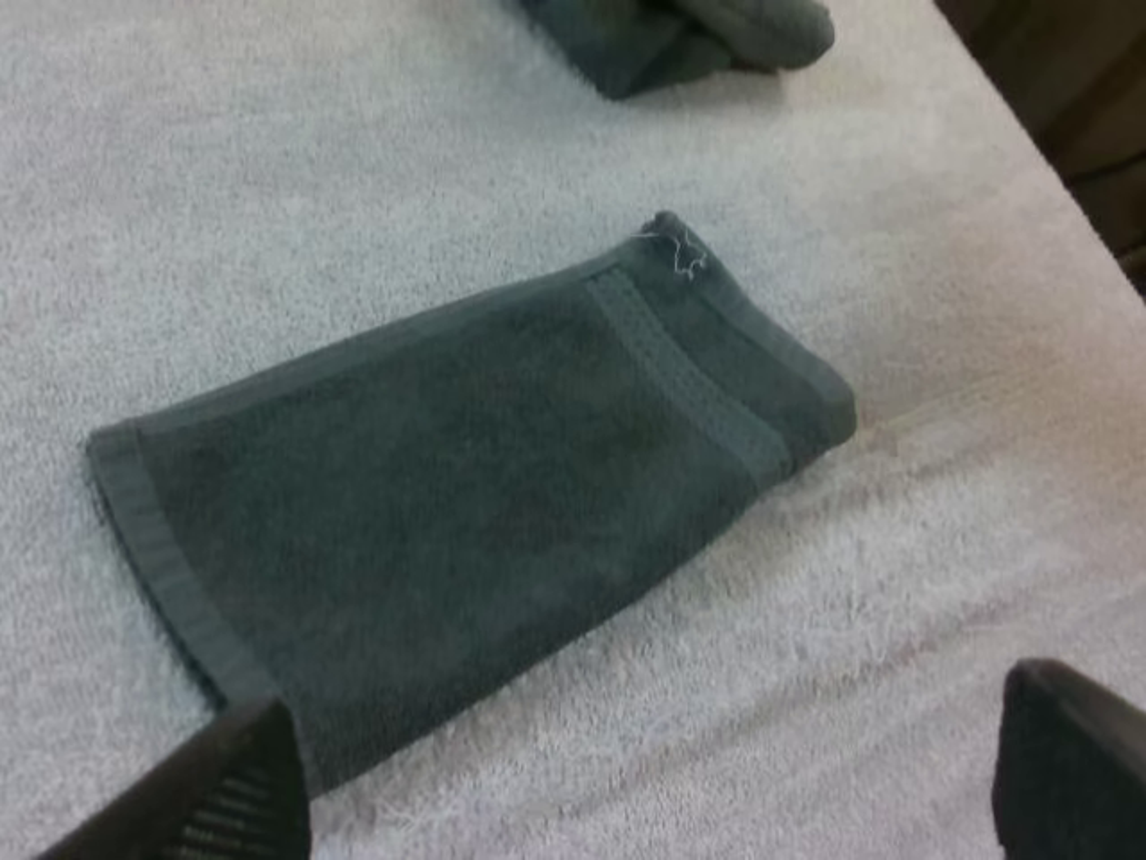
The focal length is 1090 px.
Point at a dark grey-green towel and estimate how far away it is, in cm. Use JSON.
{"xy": [367, 529], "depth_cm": 38.6}
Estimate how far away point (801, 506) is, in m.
0.476
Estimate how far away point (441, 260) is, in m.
0.458
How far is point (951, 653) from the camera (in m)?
0.455
